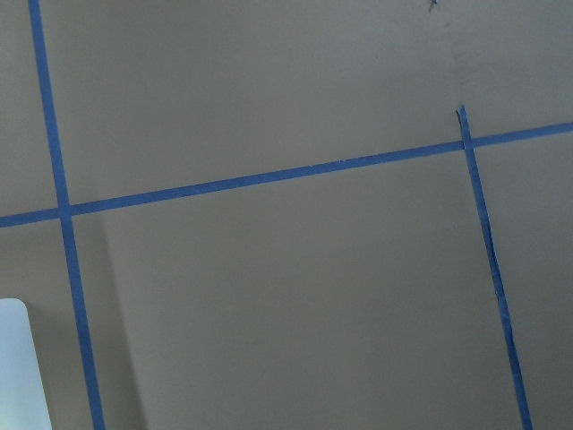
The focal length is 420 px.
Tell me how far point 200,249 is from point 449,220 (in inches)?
9.84

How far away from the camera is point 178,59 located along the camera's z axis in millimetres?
403

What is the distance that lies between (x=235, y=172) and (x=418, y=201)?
18.5cm

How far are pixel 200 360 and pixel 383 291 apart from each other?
186 mm

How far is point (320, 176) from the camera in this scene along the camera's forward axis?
411mm

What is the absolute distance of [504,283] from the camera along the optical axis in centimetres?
42.3

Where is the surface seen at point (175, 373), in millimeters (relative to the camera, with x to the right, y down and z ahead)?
(-102, 143, 382)

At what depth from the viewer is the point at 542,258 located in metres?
0.430

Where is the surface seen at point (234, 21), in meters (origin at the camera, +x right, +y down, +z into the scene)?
(-0.052, -0.195, 0.412)

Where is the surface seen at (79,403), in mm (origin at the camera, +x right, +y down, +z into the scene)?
(-185, 166, 370)

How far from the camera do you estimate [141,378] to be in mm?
378

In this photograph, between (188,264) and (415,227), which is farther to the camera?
(415,227)

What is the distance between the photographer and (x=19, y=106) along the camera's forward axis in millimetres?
383

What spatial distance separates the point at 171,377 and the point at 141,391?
29 mm

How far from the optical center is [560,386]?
421 mm

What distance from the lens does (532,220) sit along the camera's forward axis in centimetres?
43.2

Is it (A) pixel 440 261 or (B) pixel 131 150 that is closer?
(B) pixel 131 150

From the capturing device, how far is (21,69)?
1.266 feet

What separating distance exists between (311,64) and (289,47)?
0.027 metres

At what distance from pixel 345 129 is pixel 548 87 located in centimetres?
23.0

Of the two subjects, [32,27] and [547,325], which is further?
[547,325]
